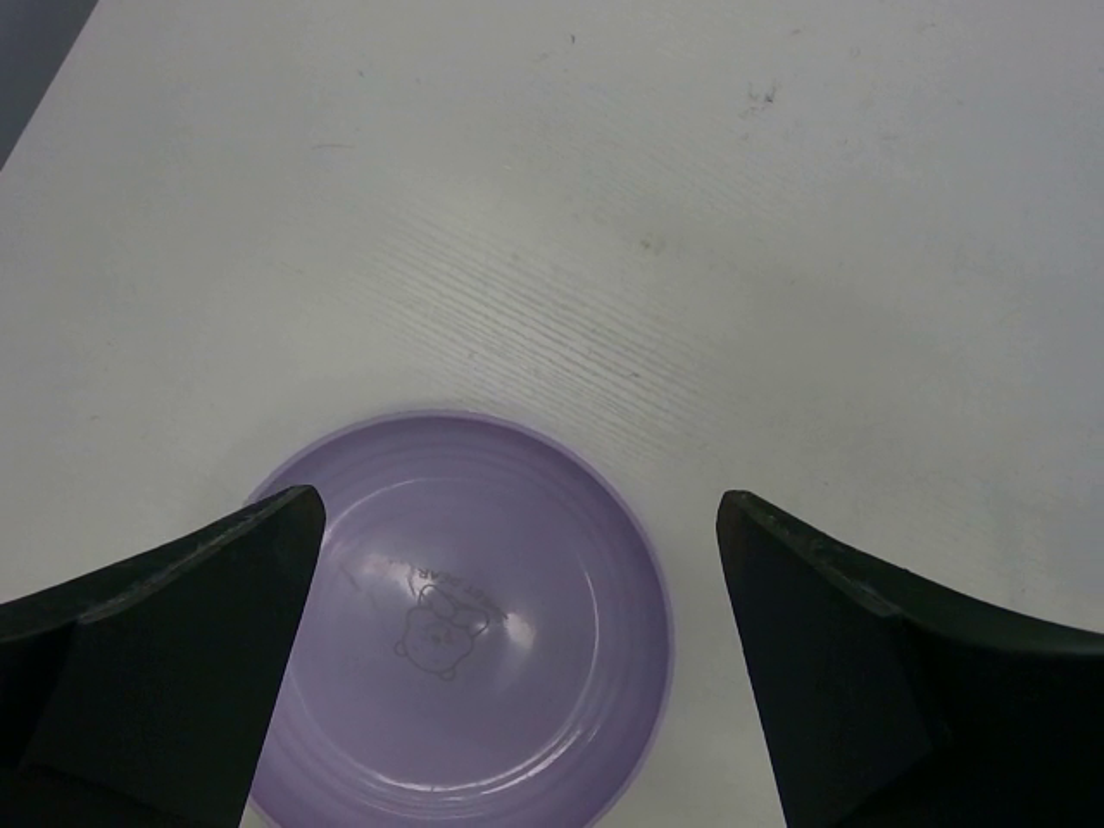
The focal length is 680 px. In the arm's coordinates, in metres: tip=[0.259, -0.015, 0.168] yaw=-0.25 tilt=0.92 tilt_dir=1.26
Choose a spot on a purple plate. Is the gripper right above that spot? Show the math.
Purple plate: pixel (476, 680)
Where the gripper would land: (509, 476)
Gap right in the picture: about -0.015 m
Gap up in the picture: about -0.092 m
Picture right, in the arm's axes = (cos(yaw), sin(yaw)) = (cos(-0.25), sin(-0.25)) = (0.969, -0.247)
Picture up, in the arm's axes = (-sin(yaw), cos(yaw)) = (0.247, 0.969)
Move = gap right * picture right + gap up * picture up = -0.015 * (0.969, -0.247) + (-0.092) * (0.247, 0.969) = (-0.037, -0.085) m
Target = tip + move = (0.259, -0.015) + (-0.037, -0.085) = (0.222, -0.100) m
Distance to move = sqrt((-0.037)^2 + (-0.085)^2) = 0.093 m
Lined up (within 0.02 m)? 0.093 >= 0.02, so no
